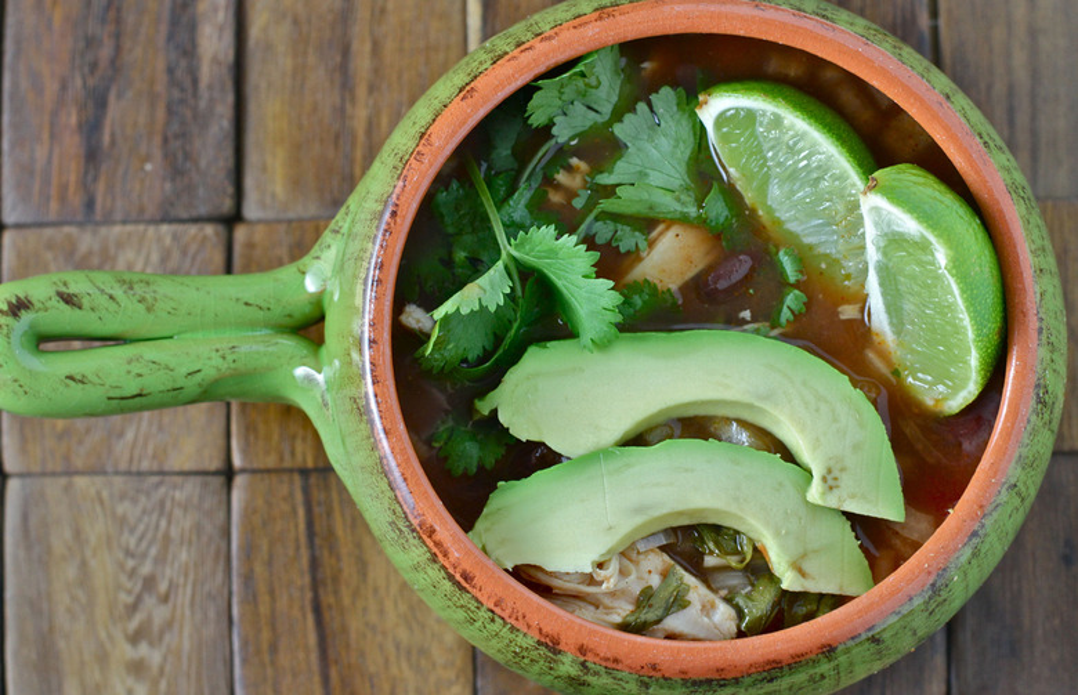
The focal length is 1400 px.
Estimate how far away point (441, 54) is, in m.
0.400
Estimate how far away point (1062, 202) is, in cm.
39.8
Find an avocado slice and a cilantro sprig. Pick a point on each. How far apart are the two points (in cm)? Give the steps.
Avocado slice: pixel (704, 384), depth ≈ 30.6 cm
Cilantro sprig: pixel (509, 293), depth ≈ 31.8 cm
Gap in the image plane ≈ 4.7 cm
Depth gap = 31.8 − 30.6 = 1.2 cm
Straight-line distance = √(gap in the image plane² + depth gap²) = √(4.7² + 1.2²) = 4.9 cm
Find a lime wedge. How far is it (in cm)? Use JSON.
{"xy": [930, 286], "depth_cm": 31.1}
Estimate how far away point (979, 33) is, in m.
0.400
